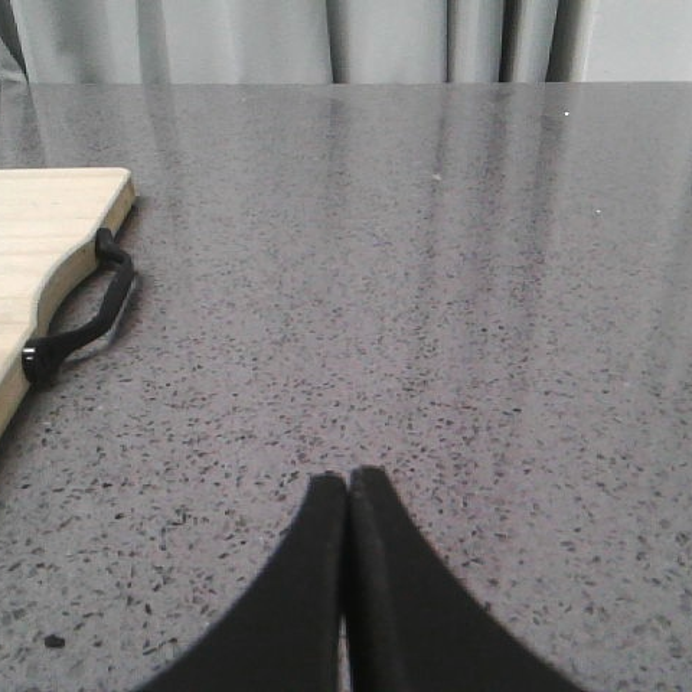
[request] Along the approach direction, how far must the gripper still advance to reach the black handle seen at 43,353 in centimeters? Format: JSON
[reply] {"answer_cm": 13}
[request] Does the black handle seen at 43,353 appear on the right-hand side relative to the gripper? Format: JSON
[reply] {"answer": false}
